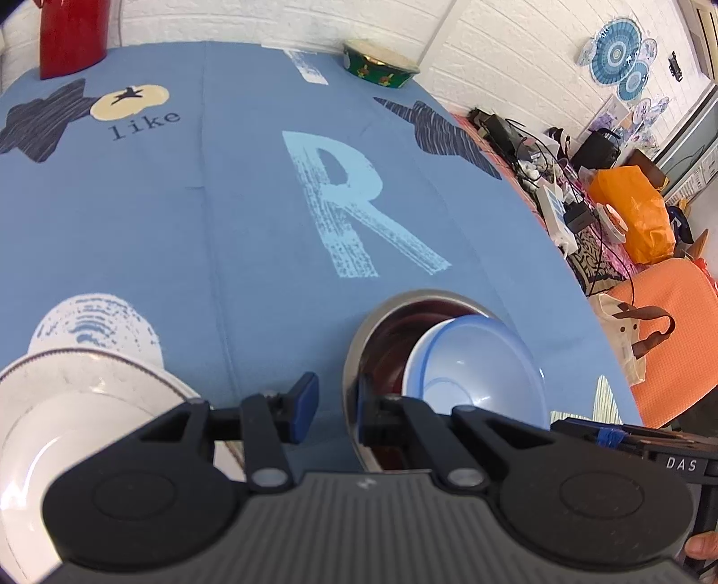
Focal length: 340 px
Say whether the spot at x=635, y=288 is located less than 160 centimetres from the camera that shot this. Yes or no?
yes

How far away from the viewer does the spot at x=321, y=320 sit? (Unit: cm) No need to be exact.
It's 22 centimetres away.

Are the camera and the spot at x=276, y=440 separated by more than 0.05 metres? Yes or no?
yes

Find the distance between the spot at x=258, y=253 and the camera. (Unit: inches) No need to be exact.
Depth: 9 inches.

